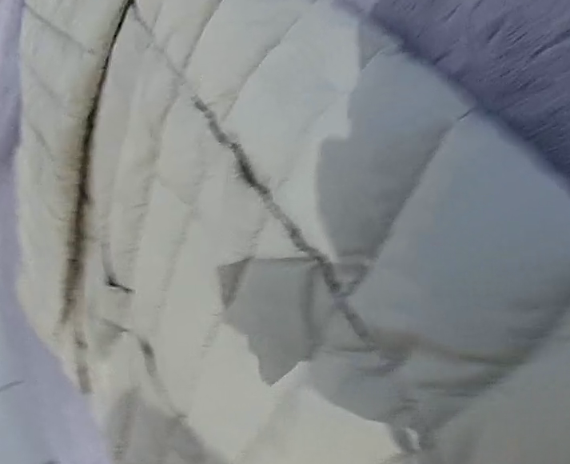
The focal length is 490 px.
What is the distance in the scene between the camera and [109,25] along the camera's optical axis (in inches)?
9.56

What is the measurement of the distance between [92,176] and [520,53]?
25.6cm

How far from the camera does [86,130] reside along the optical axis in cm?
29.5

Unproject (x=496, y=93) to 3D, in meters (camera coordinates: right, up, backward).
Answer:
(0.055, 0.040, -0.124)

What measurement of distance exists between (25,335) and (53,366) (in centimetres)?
20.4

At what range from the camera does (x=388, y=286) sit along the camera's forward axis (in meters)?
0.132

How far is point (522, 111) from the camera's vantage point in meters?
0.119

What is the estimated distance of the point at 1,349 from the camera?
1960 millimetres

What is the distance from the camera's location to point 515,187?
10.6cm

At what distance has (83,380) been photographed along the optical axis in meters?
0.414

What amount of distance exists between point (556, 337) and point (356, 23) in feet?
0.351

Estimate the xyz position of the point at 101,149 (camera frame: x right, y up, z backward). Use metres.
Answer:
(-0.108, 0.052, -0.277)

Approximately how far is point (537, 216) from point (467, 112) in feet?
0.108

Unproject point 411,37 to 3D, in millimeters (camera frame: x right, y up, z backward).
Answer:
(35, 60, -139)

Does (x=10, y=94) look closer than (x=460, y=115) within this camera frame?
No

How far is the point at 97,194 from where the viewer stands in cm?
29.1

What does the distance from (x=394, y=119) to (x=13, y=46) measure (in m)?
0.679

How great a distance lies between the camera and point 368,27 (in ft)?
0.463

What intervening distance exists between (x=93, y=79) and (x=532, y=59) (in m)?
0.243
